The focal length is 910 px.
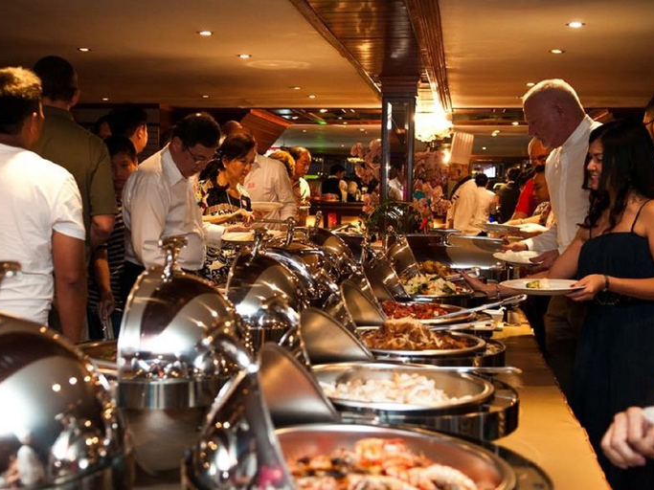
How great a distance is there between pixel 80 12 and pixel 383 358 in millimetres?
5367

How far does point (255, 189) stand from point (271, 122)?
8.59m

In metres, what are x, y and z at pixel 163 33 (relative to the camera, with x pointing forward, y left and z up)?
(7.39, 1.33, 1.72)

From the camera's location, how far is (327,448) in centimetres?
134

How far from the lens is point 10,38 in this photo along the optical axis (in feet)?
25.9

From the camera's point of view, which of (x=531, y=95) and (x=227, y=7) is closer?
(x=531, y=95)

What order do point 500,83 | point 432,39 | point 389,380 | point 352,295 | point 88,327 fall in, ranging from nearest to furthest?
point 389,380
point 352,295
point 88,327
point 432,39
point 500,83

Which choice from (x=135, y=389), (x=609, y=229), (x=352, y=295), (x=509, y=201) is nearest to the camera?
(x=135, y=389)

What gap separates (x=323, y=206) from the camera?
54.7 feet

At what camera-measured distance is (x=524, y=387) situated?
220 cm

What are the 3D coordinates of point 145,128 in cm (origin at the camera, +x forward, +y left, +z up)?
(475, 95, 61)

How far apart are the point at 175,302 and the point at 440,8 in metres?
4.94

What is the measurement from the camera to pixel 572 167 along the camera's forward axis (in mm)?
4235

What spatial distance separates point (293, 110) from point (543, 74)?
578cm

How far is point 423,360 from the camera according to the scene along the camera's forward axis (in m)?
2.08

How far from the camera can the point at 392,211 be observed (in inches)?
207

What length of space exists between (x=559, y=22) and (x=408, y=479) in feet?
18.9

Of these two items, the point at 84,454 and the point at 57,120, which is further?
the point at 57,120

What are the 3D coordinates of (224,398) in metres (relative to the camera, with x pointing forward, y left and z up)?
(1.01, 0.11, -0.17)

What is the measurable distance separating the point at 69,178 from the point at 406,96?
5030mm

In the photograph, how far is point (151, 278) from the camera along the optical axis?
1351 mm

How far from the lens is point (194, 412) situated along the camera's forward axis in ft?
4.91

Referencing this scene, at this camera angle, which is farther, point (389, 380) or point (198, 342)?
point (389, 380)
